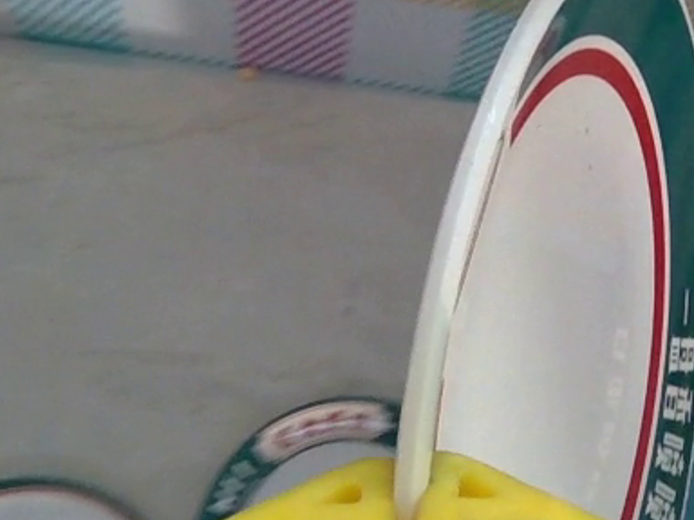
1. camera to pixel (112, 473) distance pls
(Unit: m) Format: JSON
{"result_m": 0.423}
2. how far away is pixel (416, 183) from the camera in this shot
(Unit: m) Format: JSON
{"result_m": 0.533}
3. State how much farther from the camera pixel (179, 129) is than pixel (660, 98). (Unit: m) Format: JSON
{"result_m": 0.364}
4. Please compare pixel (514, 47) and pixel (642, 46) and say which is nearer to the camera. Format: JSON
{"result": "pixel (514, 47)"}
5. Where along the depth axis is pixel (651, 138), counting from the camera in m? Format: JSON
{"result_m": 0.177}
